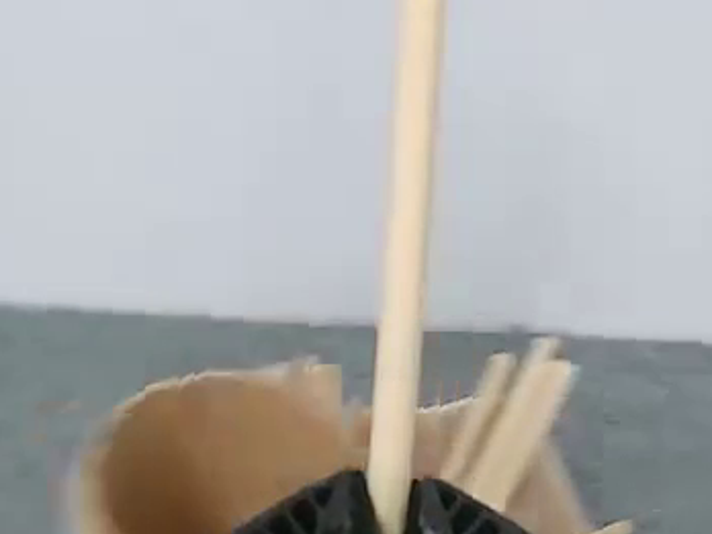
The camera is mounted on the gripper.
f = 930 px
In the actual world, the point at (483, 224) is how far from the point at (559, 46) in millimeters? roughly 123 millimetres
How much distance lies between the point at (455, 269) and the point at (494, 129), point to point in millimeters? roughly 103 millimetres
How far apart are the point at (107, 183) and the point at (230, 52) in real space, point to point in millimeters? roughly 116 millimetres
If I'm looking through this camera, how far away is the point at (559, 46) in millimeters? roughly 494 millimetres
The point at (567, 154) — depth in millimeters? roughly 538 millimetres
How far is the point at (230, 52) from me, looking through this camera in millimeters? roughly 500 millimetres
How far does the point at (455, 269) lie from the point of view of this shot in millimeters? roughly 593 millimetres
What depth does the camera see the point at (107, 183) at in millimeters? roughly 557 millimetres
